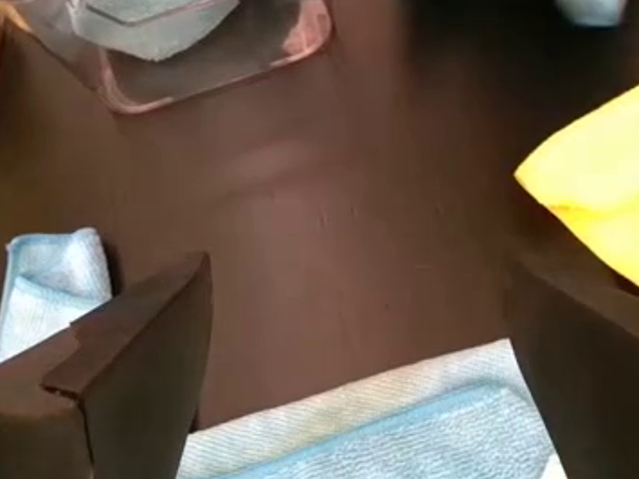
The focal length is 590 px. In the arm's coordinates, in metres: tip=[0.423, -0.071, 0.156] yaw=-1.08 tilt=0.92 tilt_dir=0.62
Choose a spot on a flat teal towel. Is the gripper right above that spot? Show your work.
Flat teal towel: pixel (355, 434)
Spot straight below the gripper: (397, 428)
Offset right in the image ~ -0.017 m
Offset up in the image ~ -0.001 m
Image right, in the arm's axes = (cos(yaw), sin(yaw)) = (cos(-1.08), sin(-1.08)) = (0.471, -0.882)
Image up, in the arm's axes = (-sin(yaw), cos(yaw)) = (0.882, 0.471)
Move = offset right * image right + offset up * image up = -0.017 * (0.471, -0.882) + (-0.001) * (0.882, 0.471) = (-0.009, 0.015) m
Target = tip + move = (0.423, -0.071) + (-0.009, 0.015) = (0.414, -0.056) m
Distance to move = sqrt((-0.009)**2 + 0.015**2) = 0.017 m
Lined up (within 0.02 m)? 0.017 < 0.02, so yes
